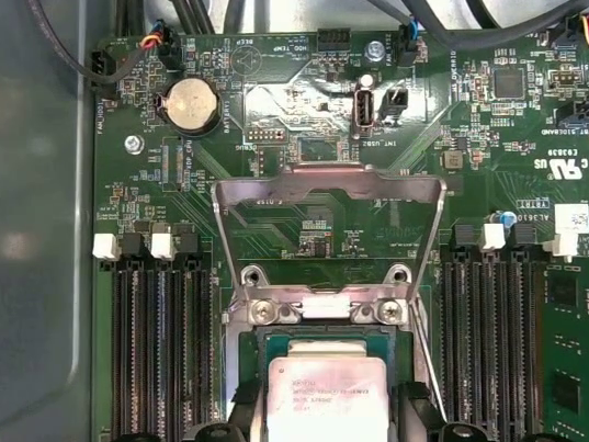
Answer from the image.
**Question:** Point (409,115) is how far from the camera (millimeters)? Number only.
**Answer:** 168

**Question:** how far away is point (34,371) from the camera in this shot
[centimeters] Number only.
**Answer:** 14

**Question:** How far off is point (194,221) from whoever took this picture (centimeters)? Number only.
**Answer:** 17

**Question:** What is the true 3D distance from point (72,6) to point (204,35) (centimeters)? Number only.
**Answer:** 5

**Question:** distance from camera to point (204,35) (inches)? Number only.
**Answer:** 7

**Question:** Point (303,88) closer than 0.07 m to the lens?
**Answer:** No

